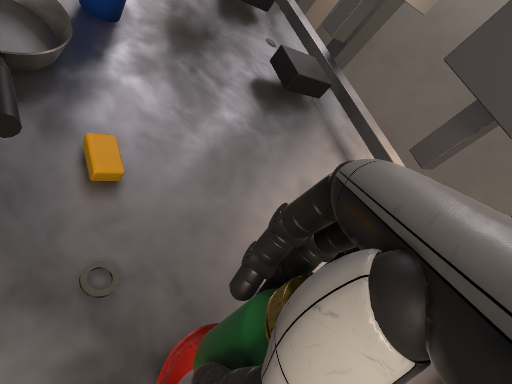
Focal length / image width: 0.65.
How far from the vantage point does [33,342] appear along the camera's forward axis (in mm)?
236

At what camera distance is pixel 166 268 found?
32.2cm

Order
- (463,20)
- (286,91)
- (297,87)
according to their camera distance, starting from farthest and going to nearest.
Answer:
1. (463,20)
2. (286,91)
3. (297,87)

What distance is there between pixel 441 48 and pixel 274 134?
8.035 feet

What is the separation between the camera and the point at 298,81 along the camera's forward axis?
619 millimetres

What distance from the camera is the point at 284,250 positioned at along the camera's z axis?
0.225 metres

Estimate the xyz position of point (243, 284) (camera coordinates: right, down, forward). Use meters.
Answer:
(-0.009, 0.064, 0.234)

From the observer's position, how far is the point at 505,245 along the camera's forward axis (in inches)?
3.13

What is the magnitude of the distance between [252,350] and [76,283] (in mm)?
167

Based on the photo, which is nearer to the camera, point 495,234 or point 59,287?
point 495,234

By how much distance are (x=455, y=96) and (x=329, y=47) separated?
74.93 inches

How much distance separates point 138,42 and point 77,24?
0.080 m

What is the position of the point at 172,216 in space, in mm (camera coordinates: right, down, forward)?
(-88, 26, 359)

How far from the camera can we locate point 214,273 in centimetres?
34.9

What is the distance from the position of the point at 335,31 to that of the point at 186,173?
0.378 metres

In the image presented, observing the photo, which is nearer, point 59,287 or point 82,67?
point 59,287

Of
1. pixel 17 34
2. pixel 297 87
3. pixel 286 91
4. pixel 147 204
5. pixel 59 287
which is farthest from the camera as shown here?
pixel 286 91

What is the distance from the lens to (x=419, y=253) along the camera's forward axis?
3.73 inches

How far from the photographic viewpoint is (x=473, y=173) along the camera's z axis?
7.490ft

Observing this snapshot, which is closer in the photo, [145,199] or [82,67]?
[145,199]

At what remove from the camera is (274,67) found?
64.7 cm

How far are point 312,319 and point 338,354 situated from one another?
0.012 metres

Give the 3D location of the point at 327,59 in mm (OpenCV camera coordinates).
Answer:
(159, -296, 756)
